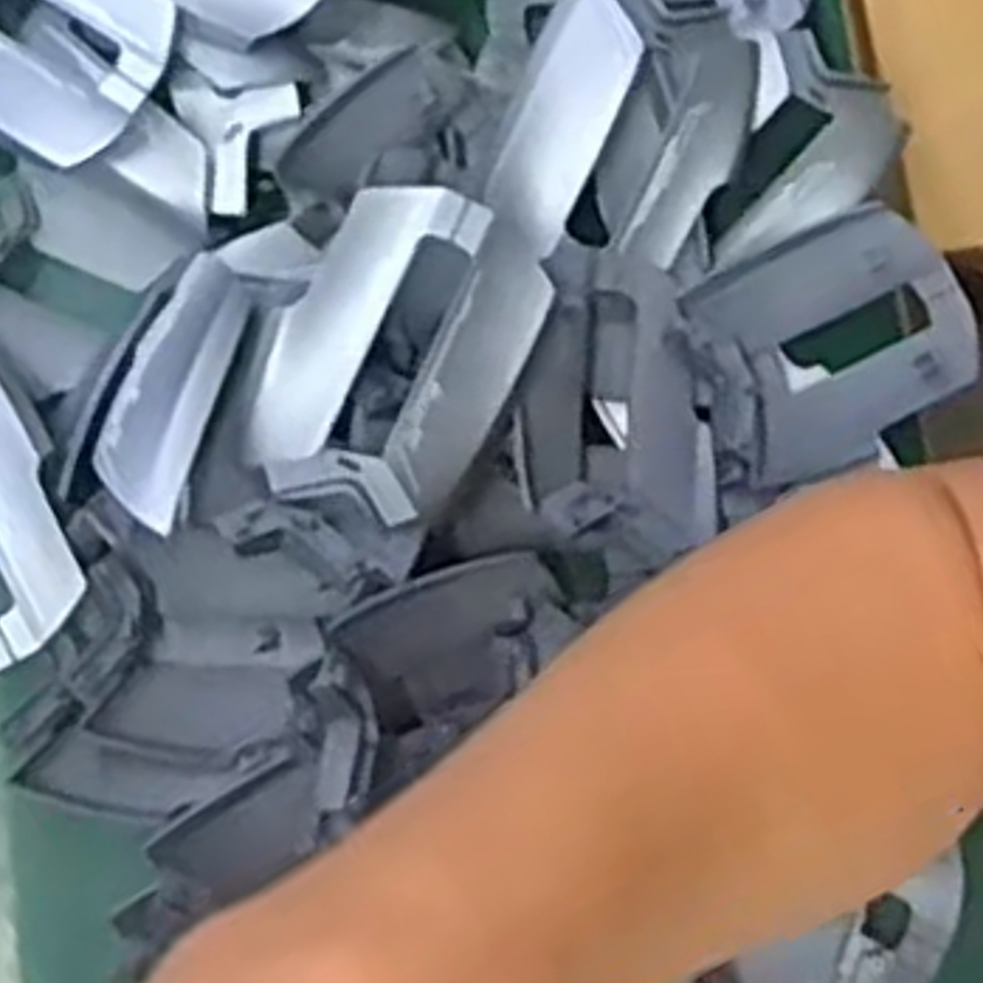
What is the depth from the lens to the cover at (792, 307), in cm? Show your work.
Opposite edges: (713, 427), (970, 303)
True size across the view ≈ 7.5 cm
Size in pixels = √((970 - 713)² + (427 - 303)²) = 285 px
Focal length ≈ 1690 px
Depth = focal length × true size / size in pixels = 1690 × 7.5 / 285 = 44.5 cm
